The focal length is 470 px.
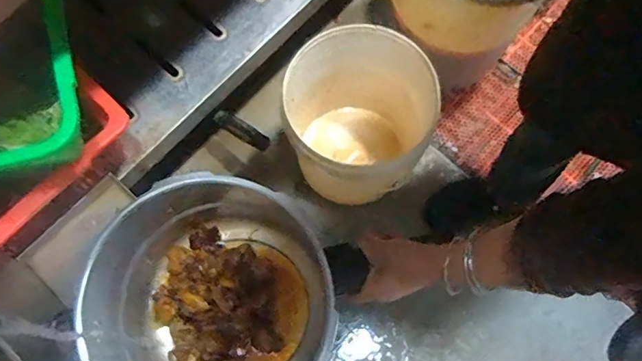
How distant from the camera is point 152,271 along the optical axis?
2.238ft

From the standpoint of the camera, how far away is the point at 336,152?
109.2cm

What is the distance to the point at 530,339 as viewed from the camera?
92.1cm

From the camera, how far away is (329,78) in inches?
36.69

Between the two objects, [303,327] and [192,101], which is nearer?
[303,327]

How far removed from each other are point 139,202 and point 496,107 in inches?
33.42

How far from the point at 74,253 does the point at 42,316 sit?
108mm

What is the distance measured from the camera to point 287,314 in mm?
672

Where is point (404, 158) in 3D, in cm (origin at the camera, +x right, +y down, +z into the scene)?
(13.7, -3.4, 79.1)

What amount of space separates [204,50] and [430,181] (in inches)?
21.05

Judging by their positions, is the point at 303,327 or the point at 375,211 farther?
the point at 375,211

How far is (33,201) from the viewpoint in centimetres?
67.6

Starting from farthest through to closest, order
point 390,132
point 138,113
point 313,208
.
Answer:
point 390,132, point 313,208, point 138,113

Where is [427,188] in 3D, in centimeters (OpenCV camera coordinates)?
(23.0, 2.0, 103.2)

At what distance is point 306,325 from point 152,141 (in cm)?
44.8

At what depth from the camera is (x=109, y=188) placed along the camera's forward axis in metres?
0.785

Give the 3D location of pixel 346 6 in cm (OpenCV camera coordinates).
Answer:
(5.9, -40.6, 117.1)

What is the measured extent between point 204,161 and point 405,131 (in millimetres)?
453

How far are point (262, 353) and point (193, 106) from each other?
475mm

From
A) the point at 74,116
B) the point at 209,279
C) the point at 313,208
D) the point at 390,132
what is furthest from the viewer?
the point at 390,132

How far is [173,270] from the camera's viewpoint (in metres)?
0.682

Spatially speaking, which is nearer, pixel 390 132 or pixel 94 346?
pixel 94 346

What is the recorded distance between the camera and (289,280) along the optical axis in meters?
0.679
